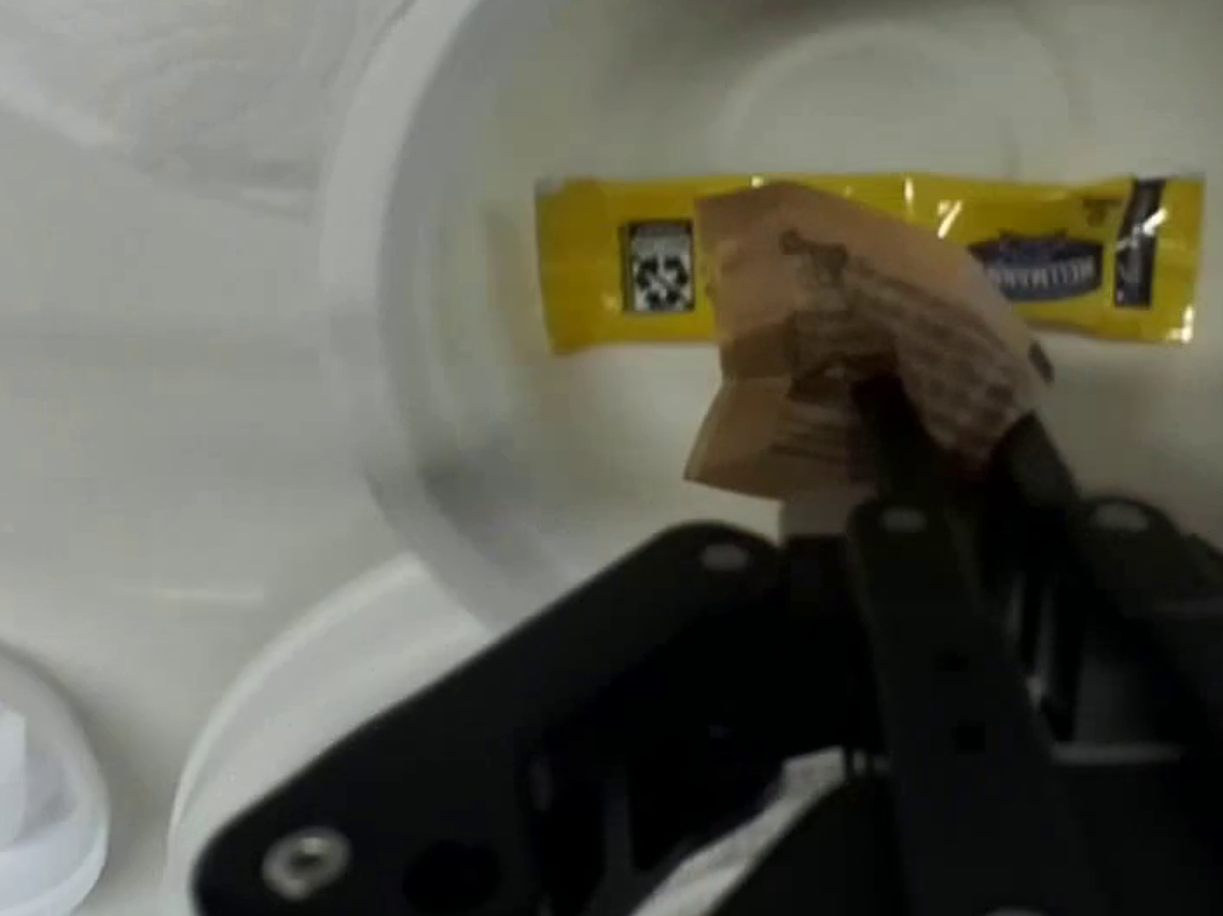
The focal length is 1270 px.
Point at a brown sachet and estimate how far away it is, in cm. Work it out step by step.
Pixel: (857, 299)
Edge pixels: (719, 339), (1041, 351)
Span in pixels = √((1041 − 719)² + (351 − 339)²) = 322 px
Physical span ≈ 4.0 cm
Depth = focal length × physical span ÷ span in pixels = 1270 × 4.0 ÷ 322 = 15.8 cm
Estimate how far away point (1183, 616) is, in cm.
10.4
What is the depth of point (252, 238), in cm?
21.2
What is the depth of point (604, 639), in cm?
10.7
